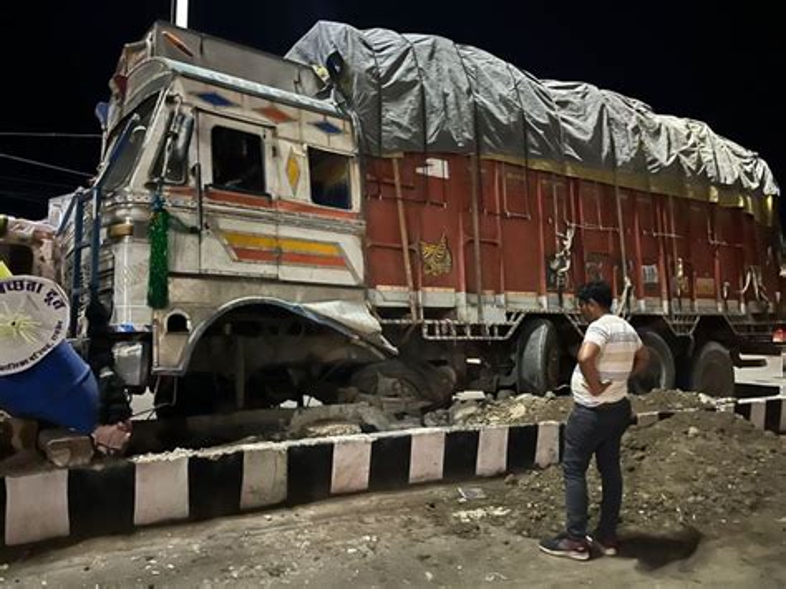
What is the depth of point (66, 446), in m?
3.877
